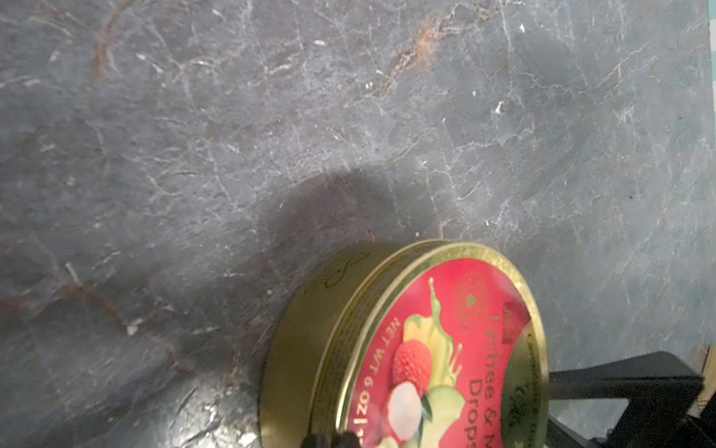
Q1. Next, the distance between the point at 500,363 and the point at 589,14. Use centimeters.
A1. 23.3 cm

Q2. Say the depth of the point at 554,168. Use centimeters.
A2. 24.4 cm

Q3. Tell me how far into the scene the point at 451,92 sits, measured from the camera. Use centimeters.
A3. 18.7 cm

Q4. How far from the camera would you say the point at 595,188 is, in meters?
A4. 0.275 m

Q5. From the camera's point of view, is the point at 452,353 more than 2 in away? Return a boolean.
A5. true

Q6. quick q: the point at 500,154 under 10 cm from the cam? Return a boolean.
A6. false

